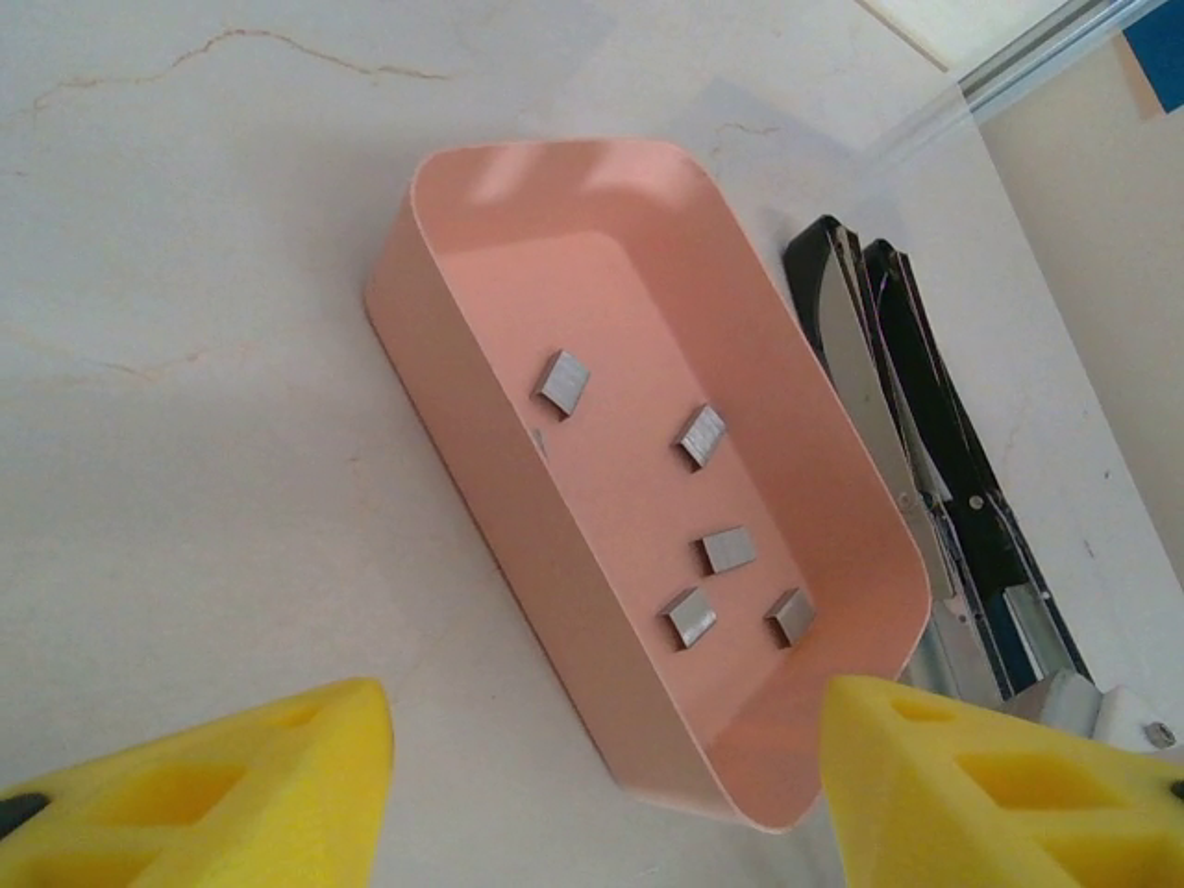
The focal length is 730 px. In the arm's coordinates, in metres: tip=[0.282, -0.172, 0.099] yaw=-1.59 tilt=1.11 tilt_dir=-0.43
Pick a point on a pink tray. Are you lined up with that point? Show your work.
Pink tray: at (485, 481)
Going straight down, the gripper lands at: (348, 767)
Offset right in the image ≈ 0.017 m
Offset up in the image ≈ 0.064 m
Image right, in the arm's axes = (cos(yaw), sin(yaw)) = (cos(-1.59), sin(-1.59)) = (-0.019, -1.000)
Image up, in the arm's axes = (-sin(yaw), cos(yaw)) = (1.000, -0.019)
Move = offset right × image right + offset up × image up = 0.017 × (-0.019, -1.000) + 0.064 × (1.000, -0.019) = (0.064, -0.018) m
New position = tip + move = (0.282, -0.172) + (0.064, -0.018) = (0.346, -0.190) m
Distance to move = √(0.064² + (-0.018)²) = 0.066 m
Lined up (within 0.02 m)? 0.066 ≥ 0.02, so no
